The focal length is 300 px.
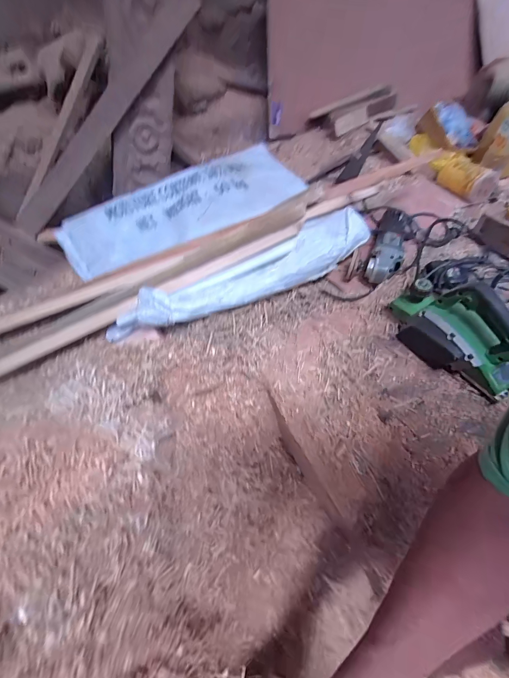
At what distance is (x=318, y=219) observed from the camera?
2.369 feet

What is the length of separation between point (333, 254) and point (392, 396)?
0.335 metres

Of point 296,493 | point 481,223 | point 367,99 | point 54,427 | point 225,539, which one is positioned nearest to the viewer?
point 54,427

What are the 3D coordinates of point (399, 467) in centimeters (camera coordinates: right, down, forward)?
(23.7, 21.1, 50.3)

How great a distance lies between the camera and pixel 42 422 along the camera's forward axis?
1.352 ft

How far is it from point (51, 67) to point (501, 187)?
138.6 cm

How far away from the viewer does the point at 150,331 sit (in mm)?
568

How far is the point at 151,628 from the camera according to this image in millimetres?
349

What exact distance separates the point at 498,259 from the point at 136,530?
1012 mm

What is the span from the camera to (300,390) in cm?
60.5

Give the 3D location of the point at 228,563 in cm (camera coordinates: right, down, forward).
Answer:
(-4.3, 35.4, 47.9)

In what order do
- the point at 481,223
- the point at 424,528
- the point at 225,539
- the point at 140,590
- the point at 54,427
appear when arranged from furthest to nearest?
the point at 481,223, the point at 225,539, the point at 54,427, the point at 140,590, the point at 424,528

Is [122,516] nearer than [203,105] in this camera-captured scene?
Yes

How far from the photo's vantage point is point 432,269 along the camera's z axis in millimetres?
788

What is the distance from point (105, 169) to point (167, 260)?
0.373 metres

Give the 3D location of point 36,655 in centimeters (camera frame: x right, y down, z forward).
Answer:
(-22.3, 32.3, 30.5)

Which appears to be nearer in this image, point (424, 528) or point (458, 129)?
point (424, 528)

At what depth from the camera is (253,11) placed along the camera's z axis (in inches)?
32.98

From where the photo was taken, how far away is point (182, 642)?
34.4cm

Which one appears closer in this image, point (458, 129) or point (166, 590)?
point (166, 590)

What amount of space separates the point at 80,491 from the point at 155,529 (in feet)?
0.389

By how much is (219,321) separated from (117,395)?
0.811 feet

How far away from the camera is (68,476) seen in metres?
0.423
